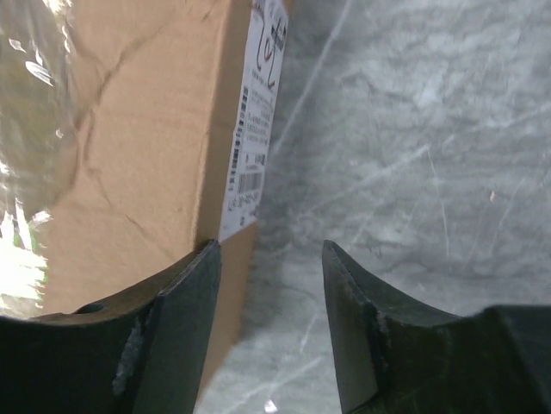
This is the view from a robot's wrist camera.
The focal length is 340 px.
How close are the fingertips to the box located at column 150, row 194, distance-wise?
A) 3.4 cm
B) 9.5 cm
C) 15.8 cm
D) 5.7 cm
D)

